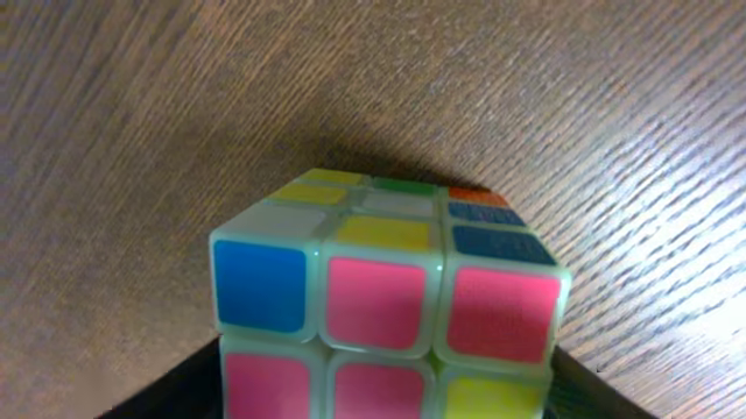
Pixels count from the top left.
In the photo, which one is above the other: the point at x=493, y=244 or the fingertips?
The point at x=493, y=244 appears above the fingertips in the photo.
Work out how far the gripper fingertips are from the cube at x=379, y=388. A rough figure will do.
Around 1 inch.
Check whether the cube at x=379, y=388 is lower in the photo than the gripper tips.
Yes.
